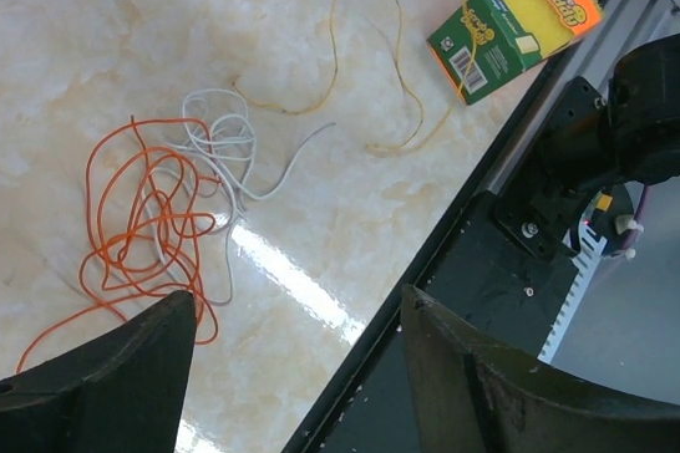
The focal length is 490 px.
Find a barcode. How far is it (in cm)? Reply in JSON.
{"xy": [476, 81], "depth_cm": 40.8}
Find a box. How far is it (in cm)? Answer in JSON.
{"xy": [531, 14], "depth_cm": 38.1}
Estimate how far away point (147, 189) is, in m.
0.320
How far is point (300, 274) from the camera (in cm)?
34.5
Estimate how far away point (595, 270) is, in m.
0.438
